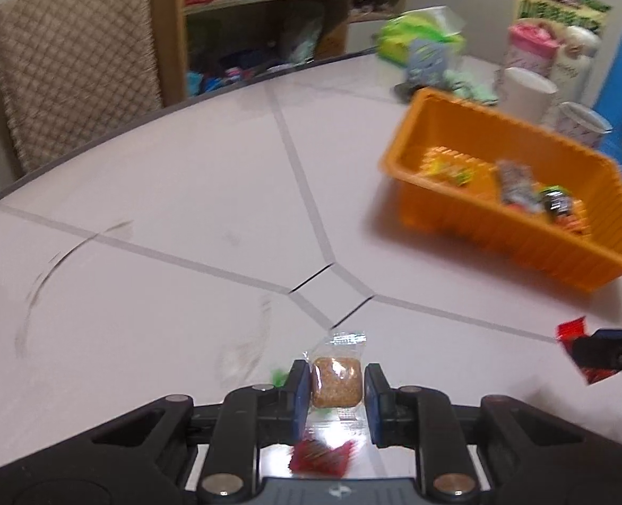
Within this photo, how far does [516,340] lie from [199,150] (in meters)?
0.386

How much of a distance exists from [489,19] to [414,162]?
1122 mm

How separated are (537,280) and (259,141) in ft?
1.123

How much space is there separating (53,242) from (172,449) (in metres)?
0.348

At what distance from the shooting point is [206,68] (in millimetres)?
1210

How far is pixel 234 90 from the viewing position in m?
0.558

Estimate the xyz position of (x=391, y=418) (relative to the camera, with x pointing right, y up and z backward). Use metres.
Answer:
(0.021, -0.044, -0.096)

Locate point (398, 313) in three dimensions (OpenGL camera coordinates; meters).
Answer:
(0.068, -0.048, -0.302)

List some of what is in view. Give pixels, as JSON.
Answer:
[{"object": "clear-wrapped brown biscuit", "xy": [337, 382]}]

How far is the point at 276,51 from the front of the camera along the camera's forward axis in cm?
134.3

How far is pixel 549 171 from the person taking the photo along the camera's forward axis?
0.427m

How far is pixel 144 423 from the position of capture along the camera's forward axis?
0.278ft

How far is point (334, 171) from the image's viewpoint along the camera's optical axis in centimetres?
42.4

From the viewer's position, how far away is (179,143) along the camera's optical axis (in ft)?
1.482

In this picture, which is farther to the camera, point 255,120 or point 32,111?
point 32,111

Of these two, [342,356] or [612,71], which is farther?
[612,71]

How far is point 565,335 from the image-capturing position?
0.662 feet

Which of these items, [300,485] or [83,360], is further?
[83,360]
